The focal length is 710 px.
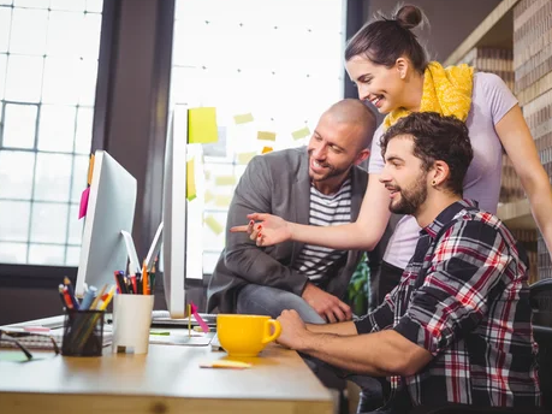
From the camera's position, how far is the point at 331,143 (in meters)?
2.10

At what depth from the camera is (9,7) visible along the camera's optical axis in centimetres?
399

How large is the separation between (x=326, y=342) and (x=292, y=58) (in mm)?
3081

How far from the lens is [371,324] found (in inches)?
60.9

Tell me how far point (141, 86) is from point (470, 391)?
9.87 feet

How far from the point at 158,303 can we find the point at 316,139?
1.87m

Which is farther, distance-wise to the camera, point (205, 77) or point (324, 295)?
point (205, 77)

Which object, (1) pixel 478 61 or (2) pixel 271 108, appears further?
(2) pixel 271 108

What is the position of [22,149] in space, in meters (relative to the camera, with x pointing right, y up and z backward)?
(-1.38, 0.31, -3.89)

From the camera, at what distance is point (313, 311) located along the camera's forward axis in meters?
1.82

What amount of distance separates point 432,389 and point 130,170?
2.81 meters

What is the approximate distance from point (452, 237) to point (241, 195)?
1038 mm

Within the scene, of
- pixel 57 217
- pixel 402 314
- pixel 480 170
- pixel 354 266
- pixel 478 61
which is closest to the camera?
pixel 402 314

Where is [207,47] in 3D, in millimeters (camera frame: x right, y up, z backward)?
(-388, 904, -4034)

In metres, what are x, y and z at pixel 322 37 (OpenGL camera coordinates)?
(0.27, 0.98, -4.11)

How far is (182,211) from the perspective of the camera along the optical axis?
1.24 metres

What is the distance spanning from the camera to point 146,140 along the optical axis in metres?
3.80

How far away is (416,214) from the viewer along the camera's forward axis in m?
1.44

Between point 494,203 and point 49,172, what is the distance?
9.06 feet

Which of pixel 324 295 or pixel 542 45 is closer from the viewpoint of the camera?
pixel 324 295

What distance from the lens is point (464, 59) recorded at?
3489mm

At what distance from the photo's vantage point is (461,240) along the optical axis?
1.23 meters

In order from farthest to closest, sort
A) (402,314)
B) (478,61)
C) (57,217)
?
(57,217) → (478,61) → (402,314)
